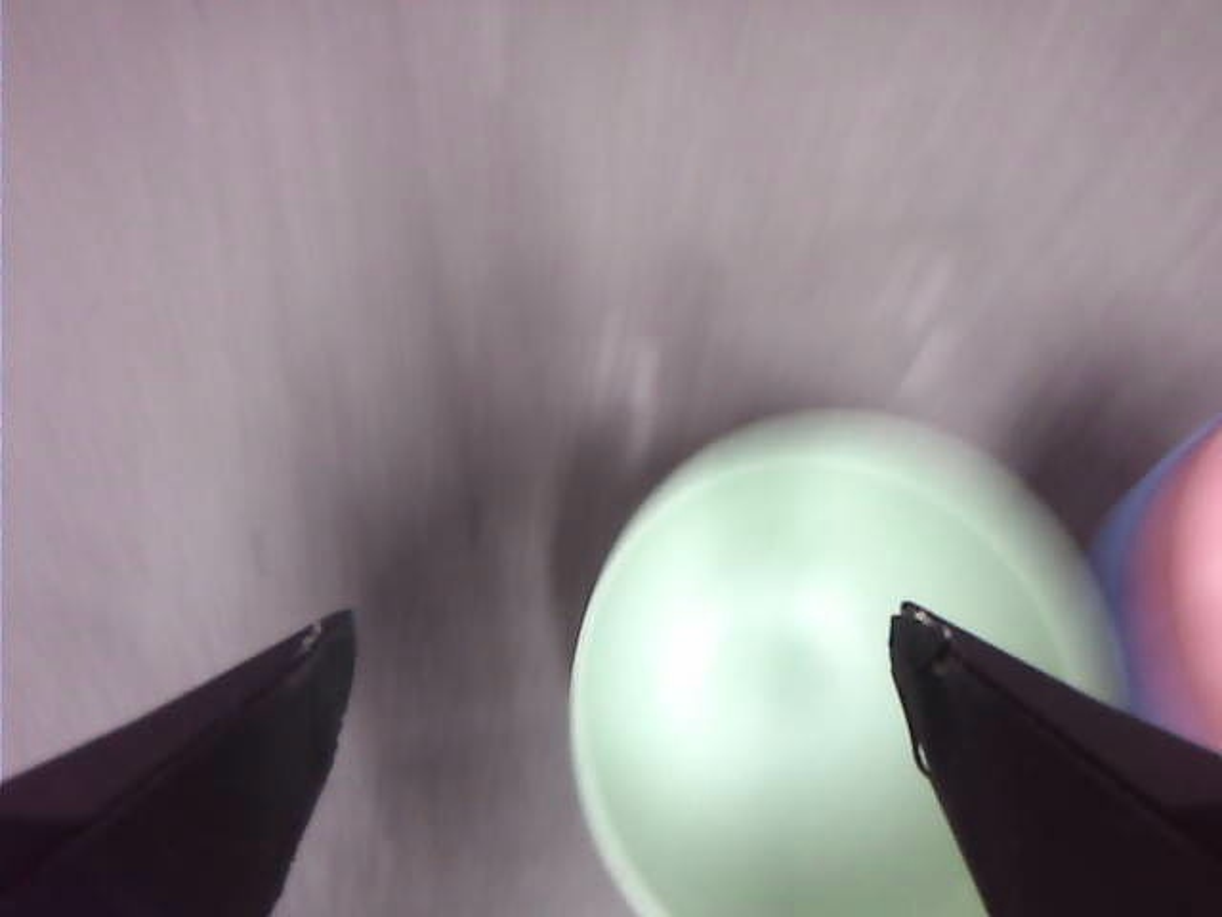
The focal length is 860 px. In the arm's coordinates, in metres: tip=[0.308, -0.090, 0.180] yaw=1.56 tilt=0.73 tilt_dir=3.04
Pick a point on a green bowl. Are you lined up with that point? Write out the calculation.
Green bowl: at (802, 652)
Spot straight below the gripper: (594, 704)
Error right in the image ≈ 0.076 m
Error up in the image ≈ 0.024 m
Image right, in the arm's axes = (cos(yaw), sin(yaw)) = (cos(1.56), sin(1.56)) = (0.011, 1.000)
Image up, in the arm's axes = (-sin(yaw), cos(yaw)) = (-1.000, 0.011)
Move = error right * image right + error up * image up = 0.076 * (0.011, 1.000) + 0.024 * (-1.000, 0.011) = (-0.023, 0.076) m
Target = tip + move = (0.308, -0.090) + (-0.023, 0.076) = (0.285, -0.014) m
Length of the move = sqrt((-0.023)^2 + 0.076^2) = 0.079 m
Lined up (within 0.02 m)? 0.079 >= 0.02, so no
